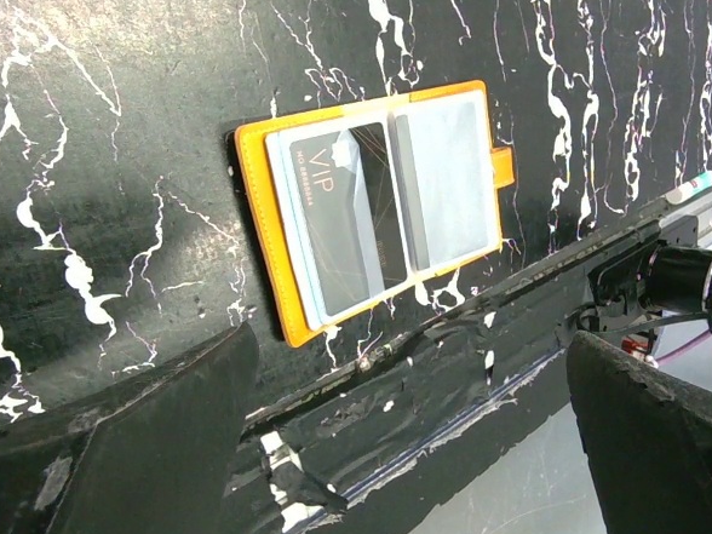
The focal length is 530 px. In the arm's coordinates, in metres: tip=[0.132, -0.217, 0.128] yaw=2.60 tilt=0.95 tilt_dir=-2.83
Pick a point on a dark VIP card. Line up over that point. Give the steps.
Dark VIP card: at (369, 135)
Going straight down, the gripper lands at: (234, 271)
Error right in the image ≈ 0.067 m
Error up in the image ≈ 0.060 m
Image right, in the arm's axes = (cos(yaw), sin(yaw)) = (cos(2.60), sin(2.60)) = (-0.857, 0.516)
Image up, in the arm's axes = (-sin(yaw), cos(yaw)) = (-0.516, -0.857)
Move = error right × image right + error up × image up = 0.067 × (-0.857, 0.516) + 0.060 × (-0.516, -0.857) = (-0.088, -0.017) m
New position = tip + move = (0.132, -0.217) + (-0.088, -0.017) = (0.044, -0.234) m
Distance to move = √((-0.088)² + (-0.017)²) = 0.090 m
Lined up before the move (within 0.02 m)? 0.090 ≥ 0.02, so no
